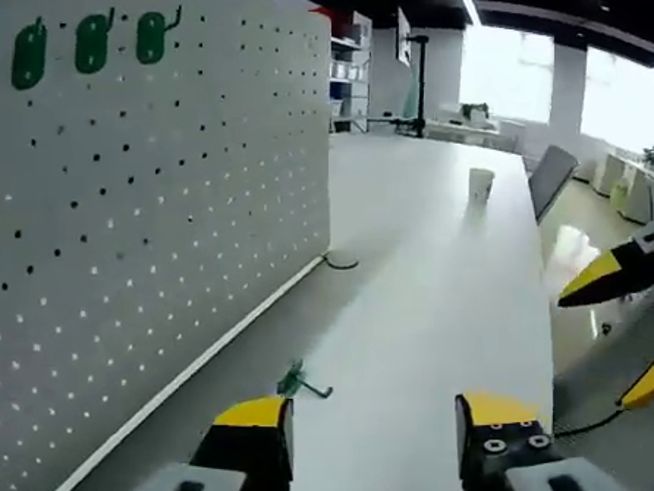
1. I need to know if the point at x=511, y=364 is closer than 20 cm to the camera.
no
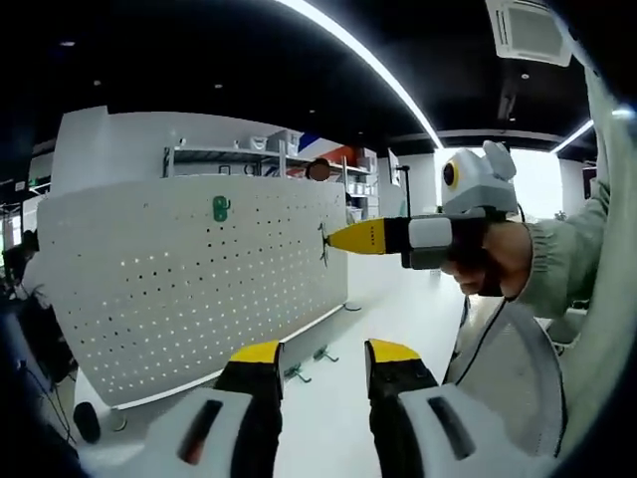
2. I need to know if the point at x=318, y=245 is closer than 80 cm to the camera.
yes
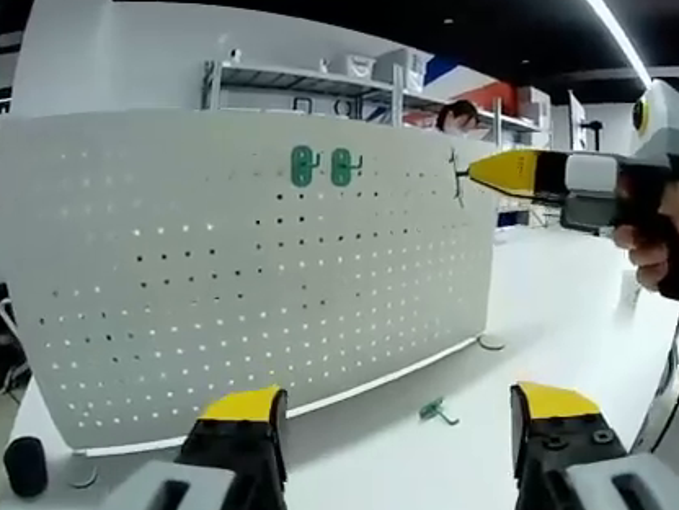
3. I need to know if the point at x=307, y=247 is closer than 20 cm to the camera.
no
